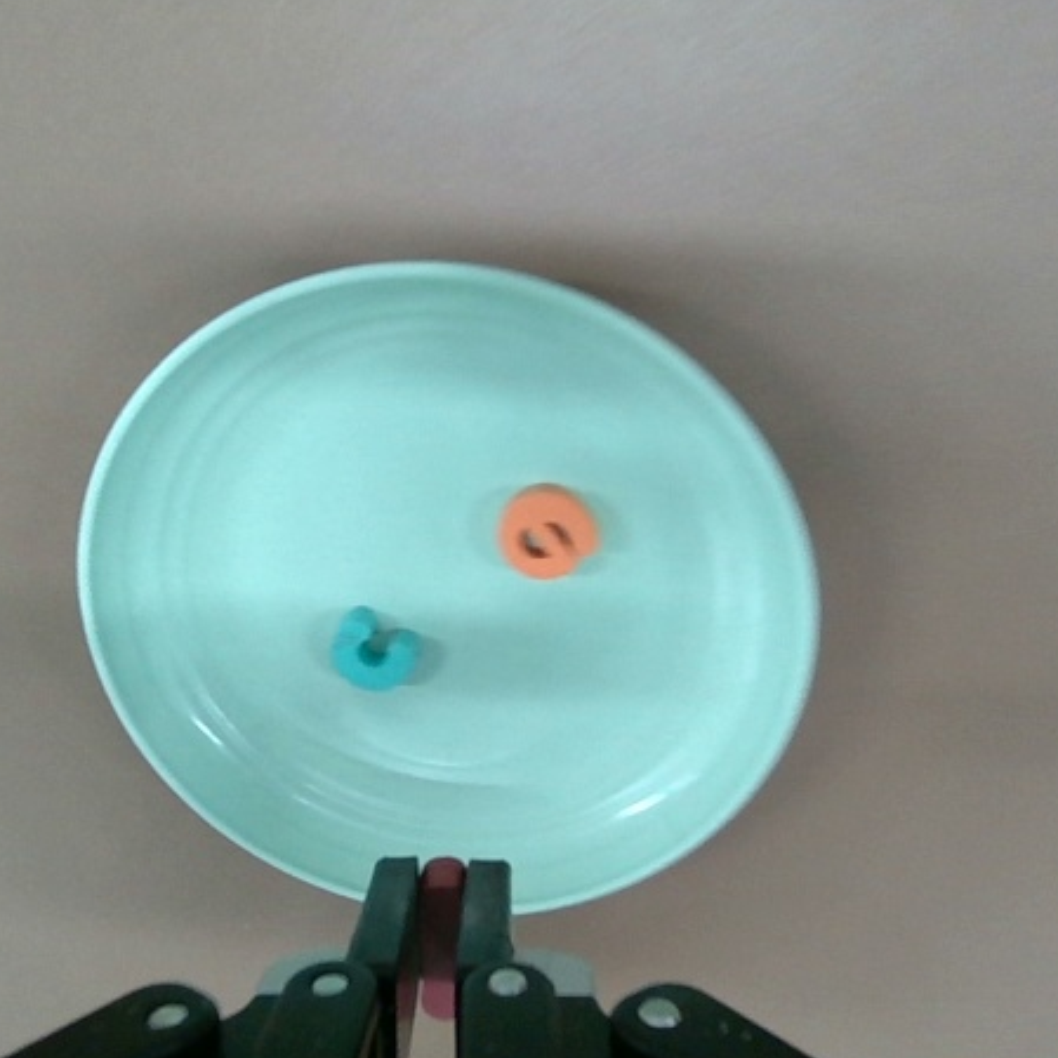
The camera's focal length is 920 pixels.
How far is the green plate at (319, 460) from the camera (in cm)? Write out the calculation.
Physical span ≈ 19.3 cm
Edges: (81, 549), (815, 618)
Apparent span = √((815 - 81)² + (618 - 549)²) = 737 px
Depth = focal length × physical span / apparent span = 920 × 19.3 / 737 = 24.1 cm
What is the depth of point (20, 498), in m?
0.265
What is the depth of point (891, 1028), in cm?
33.0
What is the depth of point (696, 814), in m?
0.266
